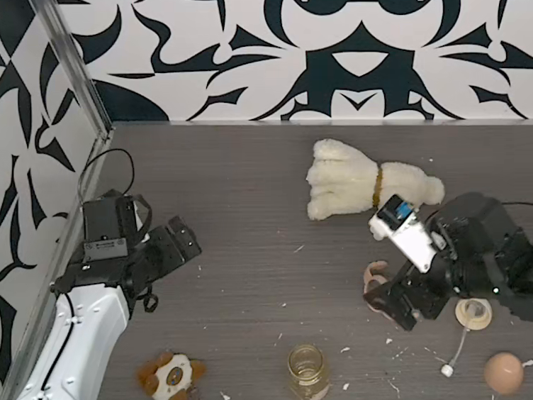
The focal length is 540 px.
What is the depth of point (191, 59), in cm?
114.0
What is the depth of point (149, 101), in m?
1.219
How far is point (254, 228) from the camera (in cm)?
106.1
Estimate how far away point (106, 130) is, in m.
1.247
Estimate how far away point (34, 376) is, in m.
0.471
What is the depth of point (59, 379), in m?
0.464
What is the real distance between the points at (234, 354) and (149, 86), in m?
0.622
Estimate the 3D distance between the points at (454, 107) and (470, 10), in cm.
25.0
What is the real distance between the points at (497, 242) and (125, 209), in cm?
45.3
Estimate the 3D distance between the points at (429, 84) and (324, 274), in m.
0.494
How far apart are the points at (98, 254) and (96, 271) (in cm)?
5.8
